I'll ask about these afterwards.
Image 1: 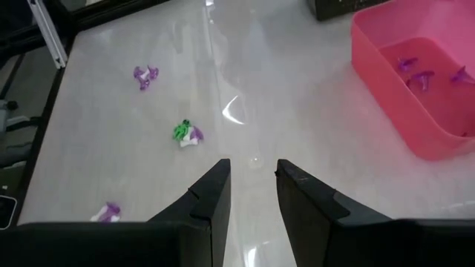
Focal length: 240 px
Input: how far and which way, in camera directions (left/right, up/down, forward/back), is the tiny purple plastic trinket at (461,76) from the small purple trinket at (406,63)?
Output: Right: 1.8 inches, down: 0.9 inches, back: 1.0 inches.
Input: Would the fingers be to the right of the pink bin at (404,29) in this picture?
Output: No.
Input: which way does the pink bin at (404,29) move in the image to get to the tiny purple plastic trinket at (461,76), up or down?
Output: Down.
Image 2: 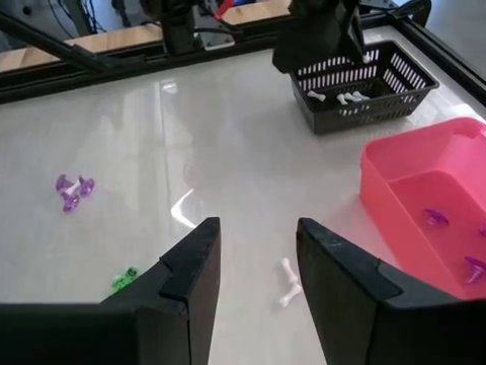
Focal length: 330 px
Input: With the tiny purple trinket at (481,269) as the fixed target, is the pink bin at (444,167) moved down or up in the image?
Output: Down.
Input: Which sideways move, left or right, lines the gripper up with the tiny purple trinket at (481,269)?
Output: Right.
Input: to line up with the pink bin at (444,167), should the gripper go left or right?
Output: Right.
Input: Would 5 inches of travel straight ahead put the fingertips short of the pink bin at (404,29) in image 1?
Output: Yes.
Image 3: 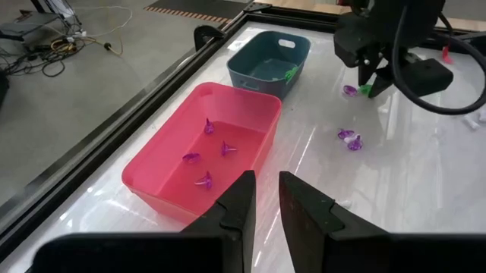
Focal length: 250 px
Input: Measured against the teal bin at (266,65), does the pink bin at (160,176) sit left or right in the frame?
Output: Left.
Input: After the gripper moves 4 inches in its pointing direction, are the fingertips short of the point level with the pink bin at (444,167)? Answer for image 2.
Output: Yes.
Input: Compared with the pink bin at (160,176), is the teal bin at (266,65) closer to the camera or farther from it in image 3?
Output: Farther.
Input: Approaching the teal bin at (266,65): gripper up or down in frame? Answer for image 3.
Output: Up.
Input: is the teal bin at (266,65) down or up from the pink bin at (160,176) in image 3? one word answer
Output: Up.
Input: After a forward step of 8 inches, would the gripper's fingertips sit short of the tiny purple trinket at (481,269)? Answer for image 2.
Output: No.
